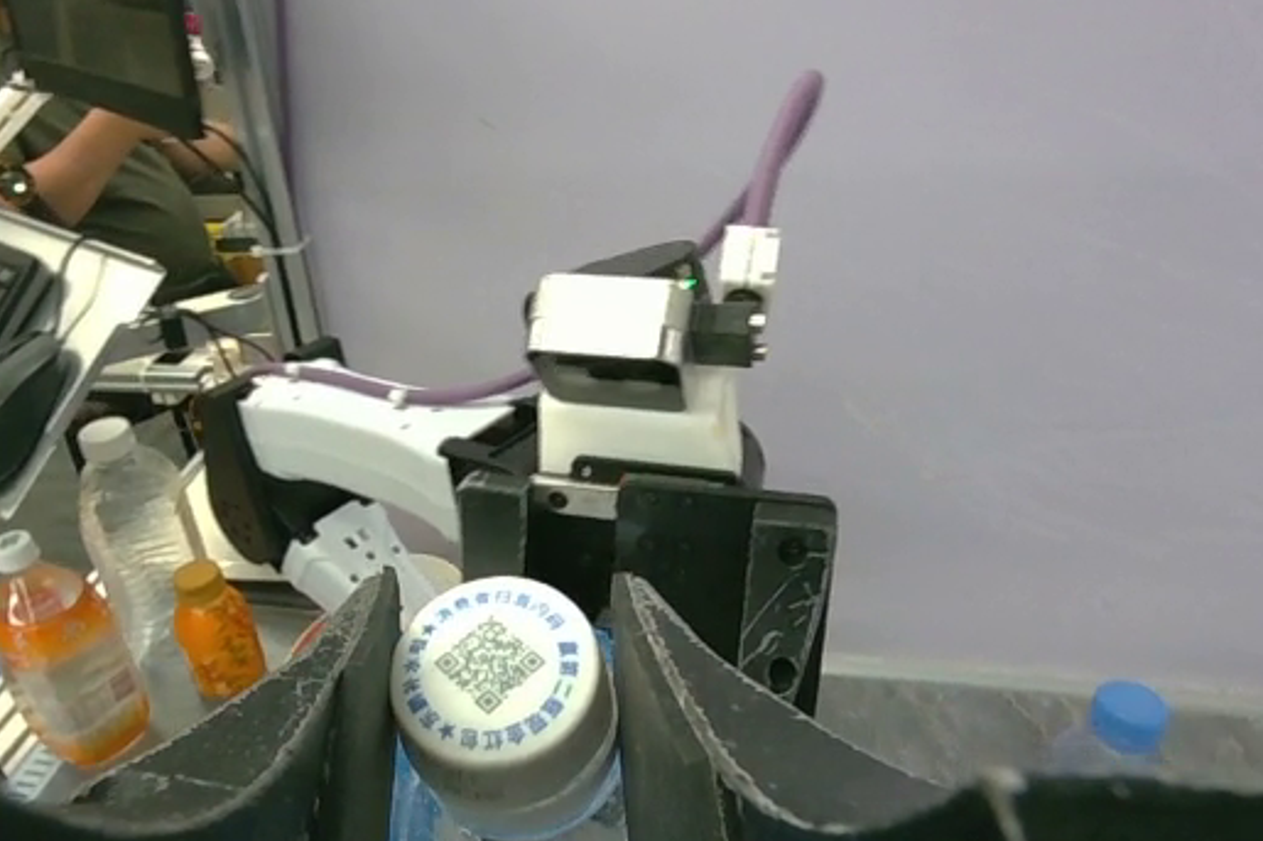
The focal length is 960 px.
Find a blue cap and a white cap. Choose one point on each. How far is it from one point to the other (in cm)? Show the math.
Blue cap: at (1129, 717), depth ≈ 46.5 cm
White cap: at (503, 692), depth ≈ 12.5 cm
Gap across the image ≈ 31.4 cm
Depth gap = 46.5 − 12.5 = 34.0 cm
Distance = √(gap across the image² + depth gap²) = √(31.4² + 34.0²) = 46.3 cm
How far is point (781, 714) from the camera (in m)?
0.093
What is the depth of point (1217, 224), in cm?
61.4
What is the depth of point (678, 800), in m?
0.089
